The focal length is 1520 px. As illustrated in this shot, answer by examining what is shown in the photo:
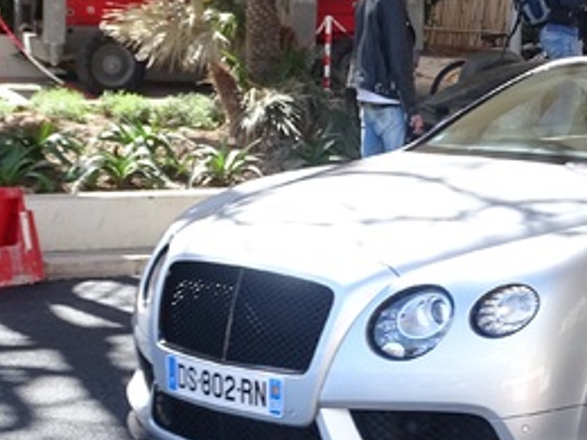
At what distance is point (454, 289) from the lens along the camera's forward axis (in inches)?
171

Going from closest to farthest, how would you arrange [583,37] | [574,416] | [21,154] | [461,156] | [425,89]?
[574,416], [461,156], [21,154], [583,37], [425,89]

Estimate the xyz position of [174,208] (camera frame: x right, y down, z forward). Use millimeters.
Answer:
(-733, -74, 9641)

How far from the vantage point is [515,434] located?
4268mm

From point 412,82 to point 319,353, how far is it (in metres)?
4.73

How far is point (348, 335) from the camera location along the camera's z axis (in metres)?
4.36

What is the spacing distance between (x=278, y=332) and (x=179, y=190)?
5.44m

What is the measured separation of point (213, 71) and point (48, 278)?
2.83 metres

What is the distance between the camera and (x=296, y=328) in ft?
14.7

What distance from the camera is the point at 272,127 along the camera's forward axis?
35.9ft

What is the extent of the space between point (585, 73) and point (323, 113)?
5111mm

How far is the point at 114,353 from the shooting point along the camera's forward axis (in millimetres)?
7086

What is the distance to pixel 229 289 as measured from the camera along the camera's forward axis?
4699mm

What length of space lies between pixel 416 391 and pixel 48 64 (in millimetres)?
13611

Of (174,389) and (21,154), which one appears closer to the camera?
(174,389)

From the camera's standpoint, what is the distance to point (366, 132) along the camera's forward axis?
9196 mm

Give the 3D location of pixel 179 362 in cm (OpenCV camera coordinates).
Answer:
(-35, 43, 478)

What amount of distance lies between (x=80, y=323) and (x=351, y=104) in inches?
169

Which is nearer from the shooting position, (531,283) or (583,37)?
(531,283)

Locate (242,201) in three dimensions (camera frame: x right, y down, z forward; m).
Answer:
(-0.17, -0.06, 5.28)

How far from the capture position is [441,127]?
244 inches

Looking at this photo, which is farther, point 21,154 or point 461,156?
point 21,154

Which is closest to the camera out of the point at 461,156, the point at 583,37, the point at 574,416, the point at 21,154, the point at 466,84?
the point at 574,416
